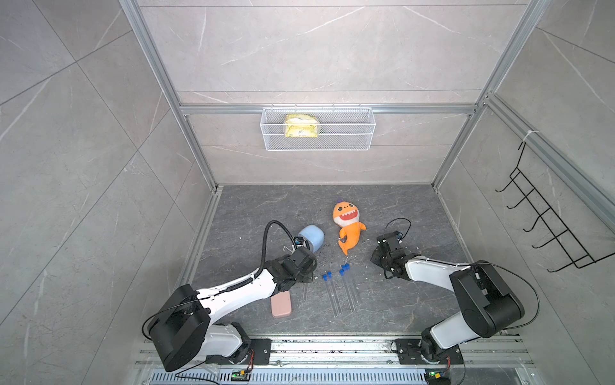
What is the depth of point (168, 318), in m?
0.435
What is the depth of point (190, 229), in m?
1.071
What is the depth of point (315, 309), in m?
0.841
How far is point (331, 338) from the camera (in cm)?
78.6
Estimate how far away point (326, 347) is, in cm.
77.3
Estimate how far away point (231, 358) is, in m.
0.636
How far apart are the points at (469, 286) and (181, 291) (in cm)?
56.8
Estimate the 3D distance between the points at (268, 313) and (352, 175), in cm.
77.3
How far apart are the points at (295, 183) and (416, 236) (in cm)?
64.7
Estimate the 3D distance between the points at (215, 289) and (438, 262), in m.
0.531
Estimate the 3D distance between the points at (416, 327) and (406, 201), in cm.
57.8
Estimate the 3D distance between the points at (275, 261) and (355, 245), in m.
0.450
